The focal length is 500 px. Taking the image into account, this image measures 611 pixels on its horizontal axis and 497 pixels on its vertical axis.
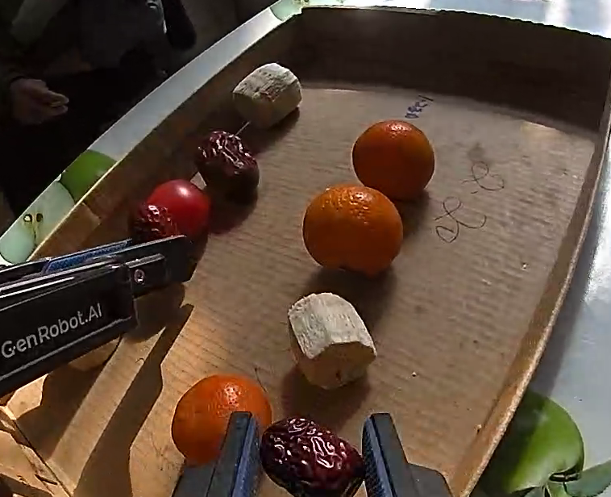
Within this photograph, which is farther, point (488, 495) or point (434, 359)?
point (434, 359)

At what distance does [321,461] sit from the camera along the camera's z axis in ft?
0.341

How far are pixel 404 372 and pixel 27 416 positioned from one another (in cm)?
16.9

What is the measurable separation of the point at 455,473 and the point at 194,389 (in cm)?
8.4

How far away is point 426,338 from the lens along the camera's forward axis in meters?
0.163

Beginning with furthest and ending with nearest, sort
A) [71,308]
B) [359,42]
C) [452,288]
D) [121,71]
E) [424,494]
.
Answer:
[121,71]
[359,42]
[452,288]
[71,308]
[424,494]

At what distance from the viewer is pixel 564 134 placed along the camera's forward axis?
20.9cm

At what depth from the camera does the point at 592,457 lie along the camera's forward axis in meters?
0.121

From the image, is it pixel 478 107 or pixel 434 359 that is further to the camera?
pixel 478 107

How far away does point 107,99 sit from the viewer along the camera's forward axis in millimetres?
954

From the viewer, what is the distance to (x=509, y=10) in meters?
0.309

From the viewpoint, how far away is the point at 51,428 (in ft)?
0.605

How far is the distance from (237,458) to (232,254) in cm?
13.0

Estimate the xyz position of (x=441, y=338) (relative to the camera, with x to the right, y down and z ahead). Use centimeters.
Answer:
(4.6, 3.0, 16.1)

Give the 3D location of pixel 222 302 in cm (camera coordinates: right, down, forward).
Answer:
(-3.4, 2.2, 20.0)

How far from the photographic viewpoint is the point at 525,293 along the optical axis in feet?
0.536

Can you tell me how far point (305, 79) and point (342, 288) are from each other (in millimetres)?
169

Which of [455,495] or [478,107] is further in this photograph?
[478,107]

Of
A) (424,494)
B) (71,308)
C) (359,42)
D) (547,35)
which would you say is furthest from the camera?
(359,42)

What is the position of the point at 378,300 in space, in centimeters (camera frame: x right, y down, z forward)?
(2.7, 1.9, 17.8)

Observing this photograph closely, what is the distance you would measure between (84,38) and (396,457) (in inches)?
38.78

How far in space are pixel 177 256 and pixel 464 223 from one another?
0.115 m

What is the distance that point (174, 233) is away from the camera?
0.211 metres
